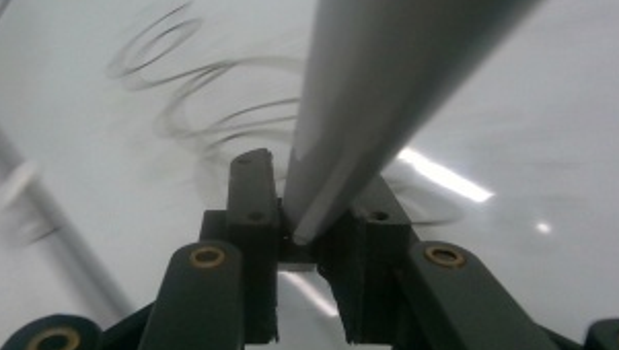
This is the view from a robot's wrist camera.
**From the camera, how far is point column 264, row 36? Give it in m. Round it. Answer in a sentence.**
From the viewpoint of this photo, point column 264, row 36 is 0.15 metres away.

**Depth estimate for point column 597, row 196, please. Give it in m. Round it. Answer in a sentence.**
The distance between the lens and point column 597, row 196 is 0.21 metres.

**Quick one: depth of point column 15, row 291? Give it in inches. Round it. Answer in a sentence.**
Seen from the camera, point column 15, row 291 lies at a depth of 7 inches.

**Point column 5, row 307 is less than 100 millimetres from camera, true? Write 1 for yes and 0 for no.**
0

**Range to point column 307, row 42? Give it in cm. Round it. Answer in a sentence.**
The distance from the camera to point column 307, row 42 is 14 centimetres.

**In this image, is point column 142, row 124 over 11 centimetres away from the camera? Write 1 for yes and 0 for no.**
1

